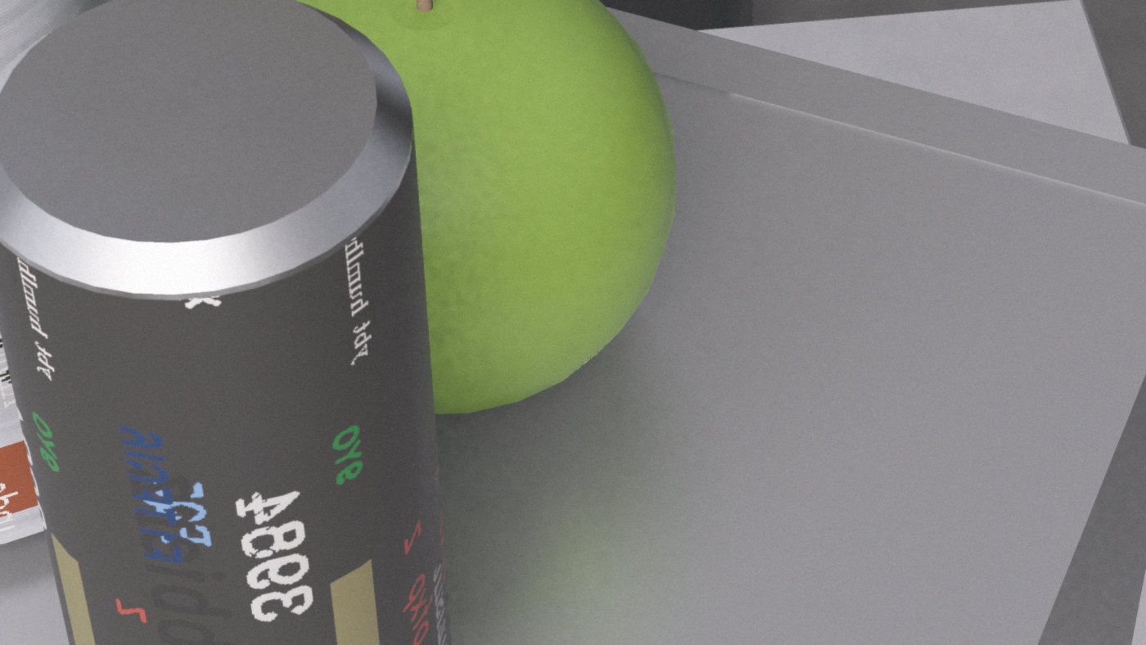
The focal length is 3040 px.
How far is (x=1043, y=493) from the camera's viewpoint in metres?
0.490

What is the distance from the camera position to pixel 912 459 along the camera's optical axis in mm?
495

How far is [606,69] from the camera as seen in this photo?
469 mm

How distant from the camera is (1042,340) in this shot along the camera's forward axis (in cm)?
51.3

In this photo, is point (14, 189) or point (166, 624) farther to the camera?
point (166, 624)

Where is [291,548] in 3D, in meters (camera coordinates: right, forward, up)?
(-0.035, 0.377, -0.028)

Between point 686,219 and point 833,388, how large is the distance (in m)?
0.047

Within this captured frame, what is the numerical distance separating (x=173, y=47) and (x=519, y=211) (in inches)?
3.96

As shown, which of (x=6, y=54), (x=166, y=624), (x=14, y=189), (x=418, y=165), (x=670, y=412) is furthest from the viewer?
(x=670, y=412)

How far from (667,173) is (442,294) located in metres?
0.045

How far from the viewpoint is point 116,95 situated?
1.179ft

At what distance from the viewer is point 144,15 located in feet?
1.212

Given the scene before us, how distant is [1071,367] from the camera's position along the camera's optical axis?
1.669 ft

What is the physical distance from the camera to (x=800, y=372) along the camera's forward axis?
0.509m

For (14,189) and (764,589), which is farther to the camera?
(764,589)

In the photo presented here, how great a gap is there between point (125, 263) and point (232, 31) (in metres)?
0.039

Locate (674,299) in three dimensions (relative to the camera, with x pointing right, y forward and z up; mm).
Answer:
(17, 521, 4)

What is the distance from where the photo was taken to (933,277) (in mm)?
524

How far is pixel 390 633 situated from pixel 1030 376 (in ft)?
0.489

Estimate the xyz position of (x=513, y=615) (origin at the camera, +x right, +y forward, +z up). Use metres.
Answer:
(-0.009, 0.474, -0.046)

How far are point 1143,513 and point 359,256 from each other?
0.857ft

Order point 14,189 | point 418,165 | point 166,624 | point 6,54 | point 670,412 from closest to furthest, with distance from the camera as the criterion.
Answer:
1. point 14,189
2. point 166,624
3. point 6,54
4. point 418,165
5. point 670,412

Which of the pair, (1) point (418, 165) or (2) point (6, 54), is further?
(1) point (418, 165)
